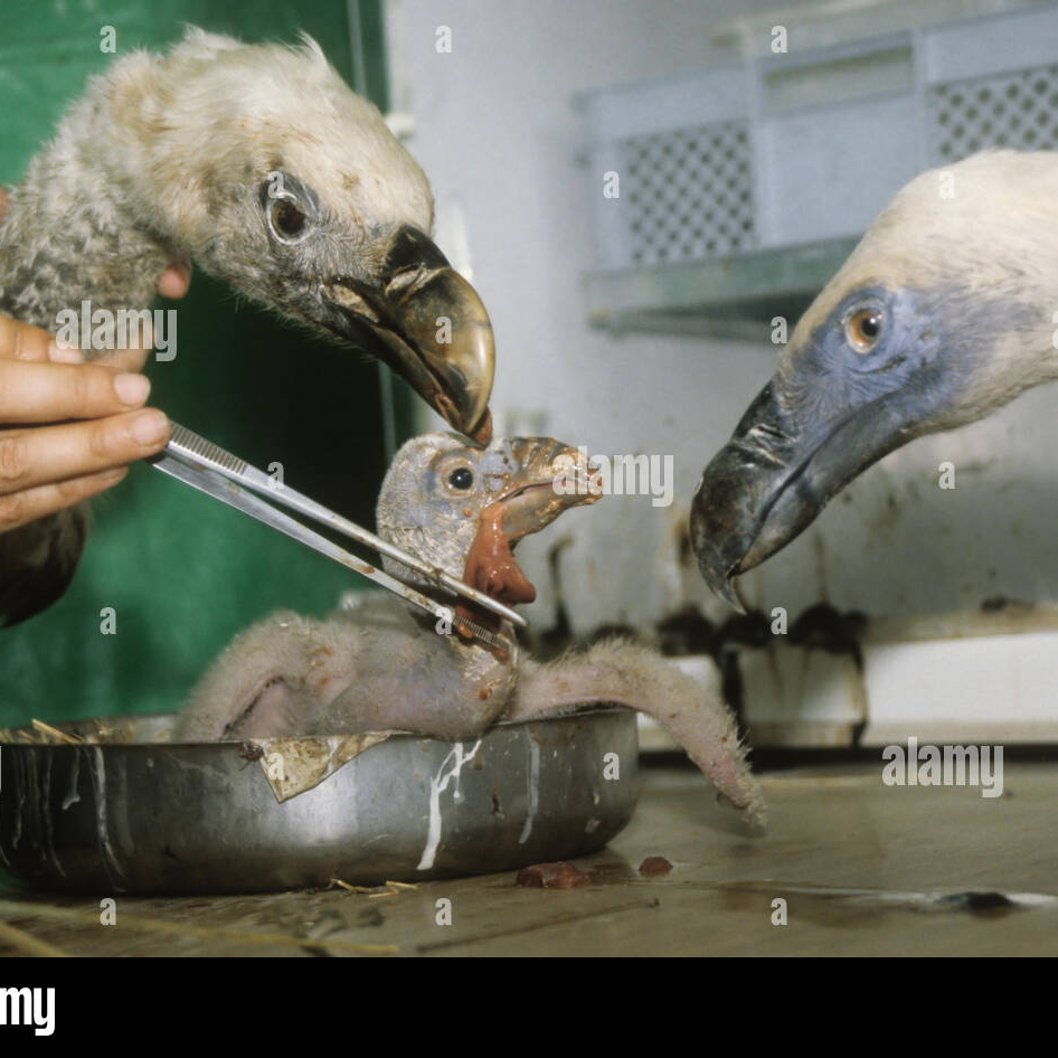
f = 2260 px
At what distance from the camera does the stainless steel bowl at [313, 830] appear? Give it in inches.
=> About 28.2 inches.
At what distance from the camera does the metal tweezers at [243, 499] appear? Give it in inches.
=> About 28.4 inches.
Width across the metal tweezers at [243, 499], please. Give it in inches.
=> About 0.5 inches, judging by the image.
